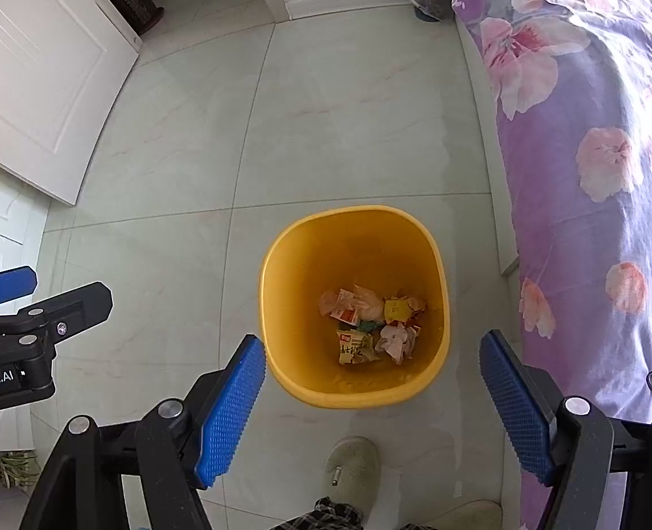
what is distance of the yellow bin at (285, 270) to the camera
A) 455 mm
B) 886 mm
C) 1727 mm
A)
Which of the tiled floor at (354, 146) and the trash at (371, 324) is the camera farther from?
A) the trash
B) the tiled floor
B)
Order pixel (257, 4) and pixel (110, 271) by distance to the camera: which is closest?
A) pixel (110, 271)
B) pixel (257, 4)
A)
